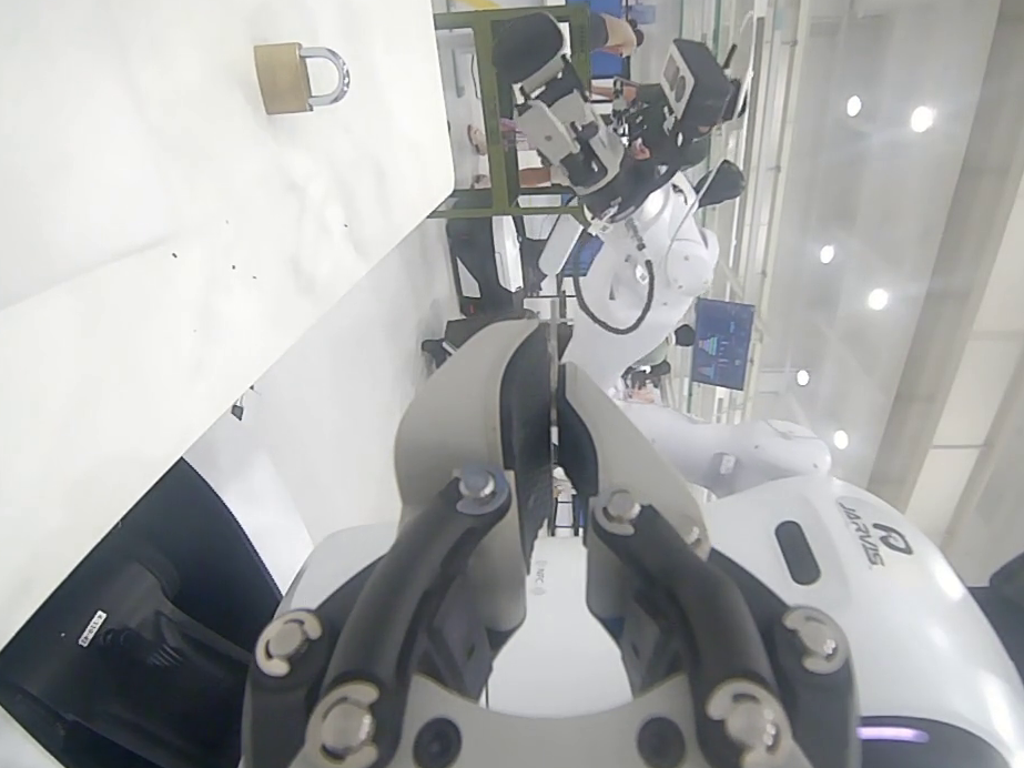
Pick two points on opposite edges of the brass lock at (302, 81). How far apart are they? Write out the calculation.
Physical span ≈ 4.3 cm
Opposite edges: (299, 45), (305, 111)
Apparent span = √((305 − 299)² + (111 − 45)²) = 66 px
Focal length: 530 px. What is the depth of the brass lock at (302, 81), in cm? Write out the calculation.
Distance = focal length × physical span / apparent span = 530 × 4.3 / 66 = 34.5 cm
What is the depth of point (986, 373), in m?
4.15
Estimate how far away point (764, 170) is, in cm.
539.8
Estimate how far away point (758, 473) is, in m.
0.67
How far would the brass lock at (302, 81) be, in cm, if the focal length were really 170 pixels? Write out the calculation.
Distance = focal length × physical span / apparent span = 170 × 4.3 / 66 = 11.1 cm
